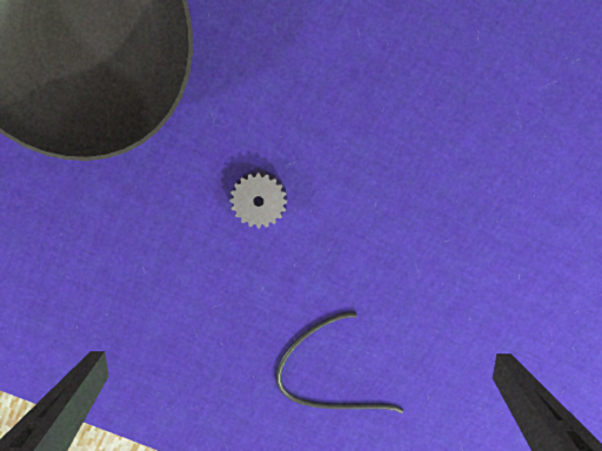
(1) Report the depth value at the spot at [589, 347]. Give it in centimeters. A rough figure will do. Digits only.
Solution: 48
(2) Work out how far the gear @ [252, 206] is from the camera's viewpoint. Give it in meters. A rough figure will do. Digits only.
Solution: 0.41
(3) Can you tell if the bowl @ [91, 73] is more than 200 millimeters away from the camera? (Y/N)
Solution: Y
